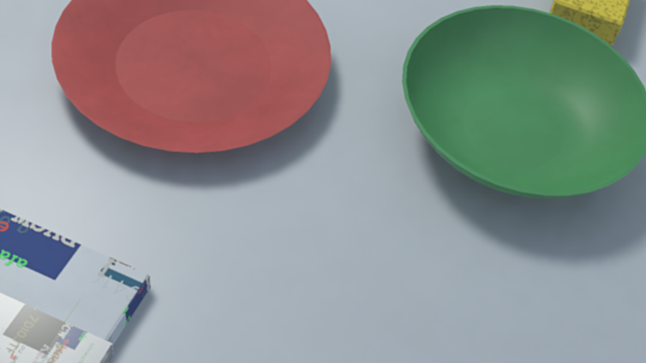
depth of the bowl at (527, 101)
The z-distance from the camera to the bowl at (527, 101) is 0.715 meters.

Along the optical axis, what's the offset from pixel (216, 357) to the plate at (191, 56)?
The extra depth of the plate at (191, 56) over pixel (216, 357) is 0.143 meters.

i need the depth for the sponge at (595, 0)
The z-distance from the camera to the sponge at (595, 0) is 0.751 meters.

How far would I have to move to get from the plate at (191, 56) to the sponge at (595, 0) in a straight line?
Measured in 3D, the distance from the plate at (191, 56) to the sponge at (595, 0) is 0.329 meters.

Along the viewing direction, how far away is pixel (592, 135)?
From where the picture was taken, pixel (592, 135) is about 0.693 meters away.

Give me the range from the camera to pixel (197, 60).
The photo places pixel (197, 60) at a depth of 0.702 meters.

How far off is the bowl at (527, 101) from pixel (637, 69)?
Taking depth into account, pixel (637, 69) and the bowl at (527, 101) are 0.111 meters apart.

